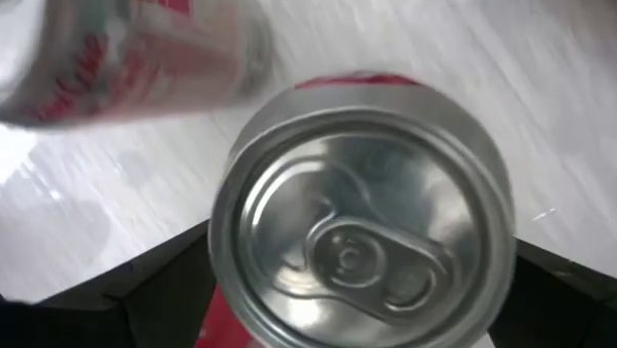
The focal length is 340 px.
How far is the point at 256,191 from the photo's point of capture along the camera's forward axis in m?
0.07

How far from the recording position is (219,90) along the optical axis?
13.0 centimetres

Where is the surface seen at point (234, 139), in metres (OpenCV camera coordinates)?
(-0.042, -0.019, 0.192)

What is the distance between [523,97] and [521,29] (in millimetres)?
31

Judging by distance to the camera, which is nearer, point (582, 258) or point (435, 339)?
point (435, 339)

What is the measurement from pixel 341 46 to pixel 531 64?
9.0cm

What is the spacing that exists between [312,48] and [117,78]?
113 mm

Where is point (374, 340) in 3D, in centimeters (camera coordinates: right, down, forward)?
(1.5, 3.7, 7.4)

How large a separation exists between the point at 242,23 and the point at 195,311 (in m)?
0.10

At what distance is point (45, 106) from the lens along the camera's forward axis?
7.2 centimetres

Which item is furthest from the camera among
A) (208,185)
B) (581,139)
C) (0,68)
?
(208,185)

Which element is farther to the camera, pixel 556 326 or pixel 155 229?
pixel 155 229

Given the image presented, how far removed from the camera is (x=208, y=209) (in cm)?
20.4

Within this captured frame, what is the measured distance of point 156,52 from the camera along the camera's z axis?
84 millimetres

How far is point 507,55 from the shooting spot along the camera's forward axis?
0.16 m

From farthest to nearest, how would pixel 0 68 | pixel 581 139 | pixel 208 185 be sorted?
1. pixel 208 185
2. pixel 581 139
3. pixel 0 68

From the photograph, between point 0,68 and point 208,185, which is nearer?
point 0,68

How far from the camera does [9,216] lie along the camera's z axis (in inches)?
9.36

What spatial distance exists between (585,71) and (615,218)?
74 mm

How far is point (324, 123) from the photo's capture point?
69 millimetres

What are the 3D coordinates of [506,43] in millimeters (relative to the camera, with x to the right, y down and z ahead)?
(92, -60, 155)

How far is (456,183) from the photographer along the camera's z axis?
6.8cm

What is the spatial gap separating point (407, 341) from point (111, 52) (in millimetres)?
91
